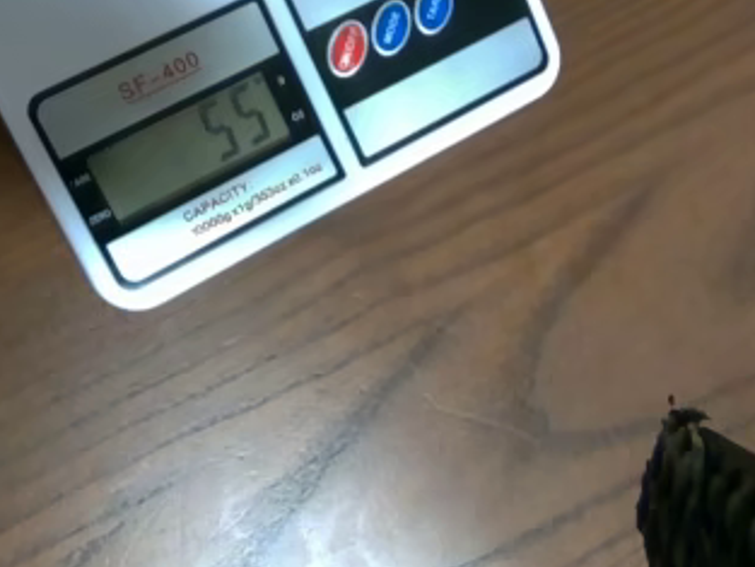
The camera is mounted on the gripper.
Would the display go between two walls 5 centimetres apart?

Yes

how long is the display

5.1 centimetres

